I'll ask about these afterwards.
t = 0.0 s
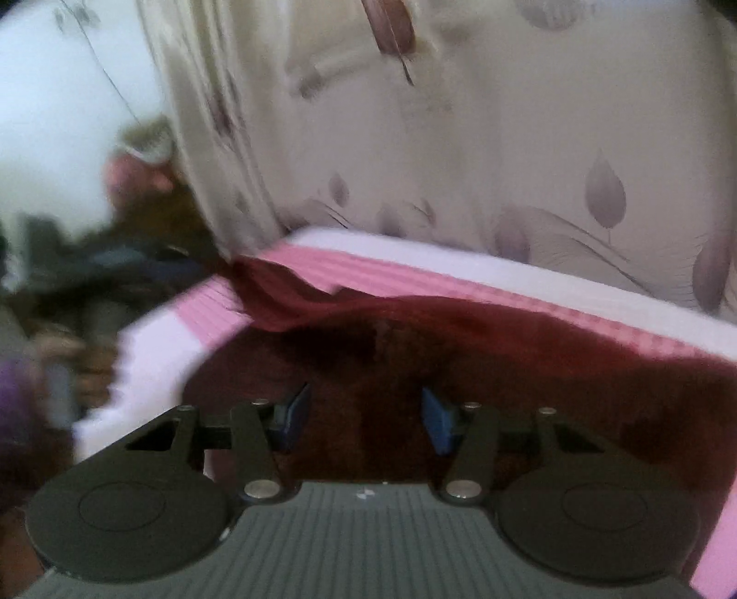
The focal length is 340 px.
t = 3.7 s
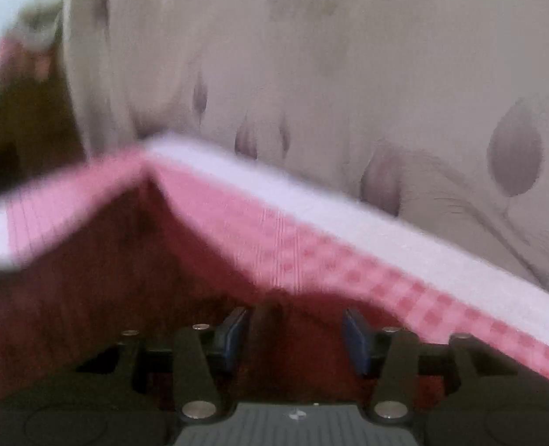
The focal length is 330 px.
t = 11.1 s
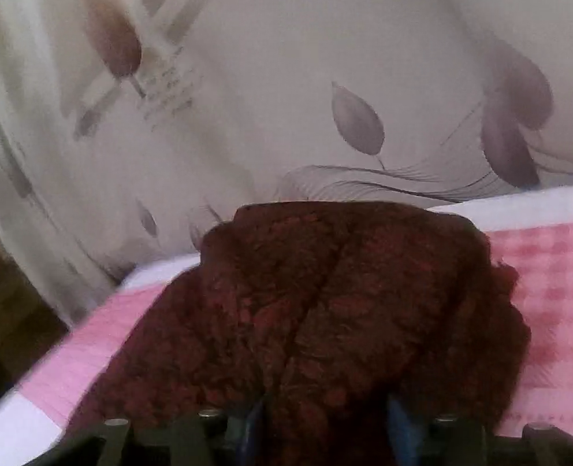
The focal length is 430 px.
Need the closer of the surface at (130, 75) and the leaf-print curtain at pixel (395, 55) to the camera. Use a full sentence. Weighing the surface at (130, 75) against the leaf-print curtain at pixel (395, 55) for camera distance, the nearer is the leaf-print curtain at pixel (395, 55).
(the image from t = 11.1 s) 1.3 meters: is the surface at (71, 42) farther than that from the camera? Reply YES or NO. NO
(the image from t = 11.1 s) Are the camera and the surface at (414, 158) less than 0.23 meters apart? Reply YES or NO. NO
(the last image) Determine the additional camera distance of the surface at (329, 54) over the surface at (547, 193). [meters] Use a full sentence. With the surface at (547, 193) set to zero depth, the surface at (329, 54) sits at 0.076 meters.
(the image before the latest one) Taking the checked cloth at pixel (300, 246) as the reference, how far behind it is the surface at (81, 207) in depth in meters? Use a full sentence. From the viewpoint, the surface at (81, 207) is farther than the checked cloth at pixel (300, 246) by approximately 0.110 meters.
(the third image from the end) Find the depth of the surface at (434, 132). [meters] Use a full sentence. The z-distance from the camera to the surface at (434, 132) is 0.428 meters.
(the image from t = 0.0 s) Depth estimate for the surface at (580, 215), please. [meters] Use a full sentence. Seen from the camera, the surface at (580, 215) lies at a depth of 0.348 meters.
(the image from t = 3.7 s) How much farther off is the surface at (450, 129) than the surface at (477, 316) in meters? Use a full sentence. Relative to the surface at (477, 316), the surface at (450, 129) is further back by 0.048 meters.
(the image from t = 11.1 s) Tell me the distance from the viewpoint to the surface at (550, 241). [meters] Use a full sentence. Along the camera's viewing axis, the surface at (550, 241) is 0.278 meters out.
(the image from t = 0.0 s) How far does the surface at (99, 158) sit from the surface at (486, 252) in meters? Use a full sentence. The Euclidean distance from the surface at (486, 252) to the surface at (99, 158) measures 1.568 meters.
